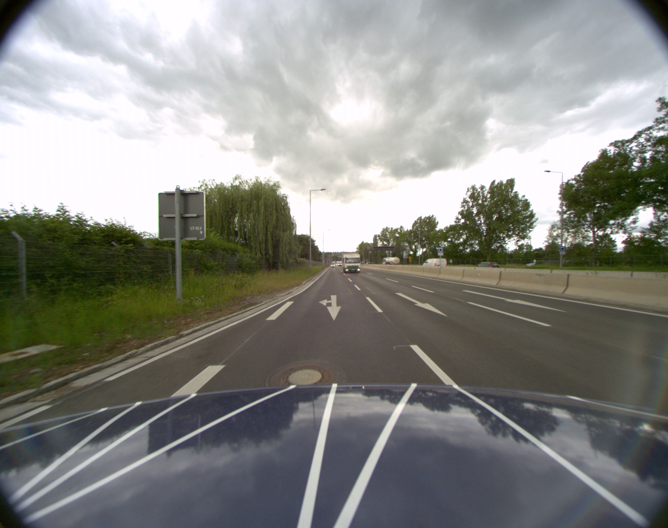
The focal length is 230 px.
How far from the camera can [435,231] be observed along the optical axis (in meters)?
70.2

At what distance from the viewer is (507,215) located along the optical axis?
1731 inches

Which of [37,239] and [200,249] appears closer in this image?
[37,239]

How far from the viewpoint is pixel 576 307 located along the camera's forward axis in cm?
712

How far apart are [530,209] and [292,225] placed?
48.1 metres

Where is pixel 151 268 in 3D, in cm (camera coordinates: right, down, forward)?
(-765, 9, 974)

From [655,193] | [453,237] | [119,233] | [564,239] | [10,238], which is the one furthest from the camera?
[453,237]

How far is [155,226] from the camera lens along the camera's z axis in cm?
851

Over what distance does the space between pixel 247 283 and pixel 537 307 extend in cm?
1285

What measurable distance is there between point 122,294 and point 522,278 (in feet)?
52.2

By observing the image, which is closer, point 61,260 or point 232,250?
point 61,260

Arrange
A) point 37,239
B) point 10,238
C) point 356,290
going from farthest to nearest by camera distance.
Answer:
point 356,290, point 37,239, point 10,238

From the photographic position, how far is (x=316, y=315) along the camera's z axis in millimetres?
7529

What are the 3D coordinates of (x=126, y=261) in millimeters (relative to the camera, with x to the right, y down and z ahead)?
(-8453, -209, 9498)

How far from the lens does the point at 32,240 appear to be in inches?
243

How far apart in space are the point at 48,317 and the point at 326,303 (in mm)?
7772

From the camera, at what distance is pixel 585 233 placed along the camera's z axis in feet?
120

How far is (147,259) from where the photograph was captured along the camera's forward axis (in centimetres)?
1021

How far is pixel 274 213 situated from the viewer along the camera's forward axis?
77.2 feet

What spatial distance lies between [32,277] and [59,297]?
0.91m

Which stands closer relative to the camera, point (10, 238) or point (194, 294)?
point (10, 238)

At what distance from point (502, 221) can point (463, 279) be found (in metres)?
38.4

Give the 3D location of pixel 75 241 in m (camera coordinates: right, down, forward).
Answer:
(-8.35, -0.81, 7.54)
